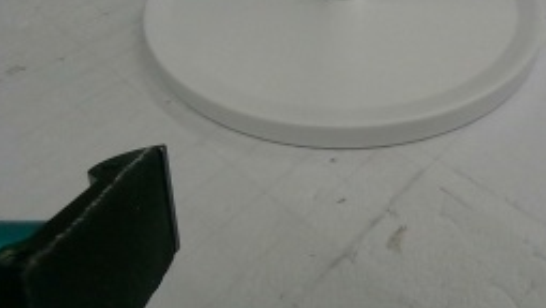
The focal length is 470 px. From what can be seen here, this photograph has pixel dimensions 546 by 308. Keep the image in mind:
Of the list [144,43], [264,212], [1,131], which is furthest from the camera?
[144,43]

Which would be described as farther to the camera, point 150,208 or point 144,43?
point 144,43

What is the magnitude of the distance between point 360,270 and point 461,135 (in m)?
0.07

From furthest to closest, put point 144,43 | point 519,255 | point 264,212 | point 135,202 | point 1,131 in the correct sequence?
point 144,43
point 1,131
point 264,212
point 519,255
point 135,202

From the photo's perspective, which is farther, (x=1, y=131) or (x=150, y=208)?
(x=1, y=131)

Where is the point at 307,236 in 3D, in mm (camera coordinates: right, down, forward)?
(12, 28, 159)

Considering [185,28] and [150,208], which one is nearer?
[150,208]

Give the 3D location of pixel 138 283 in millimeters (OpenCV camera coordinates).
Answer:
(-23, 22, 84)

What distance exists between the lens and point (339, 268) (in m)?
0.15

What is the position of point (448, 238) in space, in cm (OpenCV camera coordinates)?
(5.9, 2.9, 15.1)

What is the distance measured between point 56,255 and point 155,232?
2.5 cm

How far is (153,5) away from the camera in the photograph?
249 mm

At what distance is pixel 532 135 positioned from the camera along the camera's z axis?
0.18 m

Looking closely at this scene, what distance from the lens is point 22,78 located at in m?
0.24

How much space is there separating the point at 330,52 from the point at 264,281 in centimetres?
10.8

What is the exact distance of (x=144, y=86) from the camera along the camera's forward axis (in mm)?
223

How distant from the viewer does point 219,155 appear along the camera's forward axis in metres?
0.19

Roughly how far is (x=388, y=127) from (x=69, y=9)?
199 mm

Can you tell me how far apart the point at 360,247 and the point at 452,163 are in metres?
0.05

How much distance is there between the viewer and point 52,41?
10.05 inches

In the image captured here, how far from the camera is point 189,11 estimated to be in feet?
0.79

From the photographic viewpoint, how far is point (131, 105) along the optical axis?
215mm
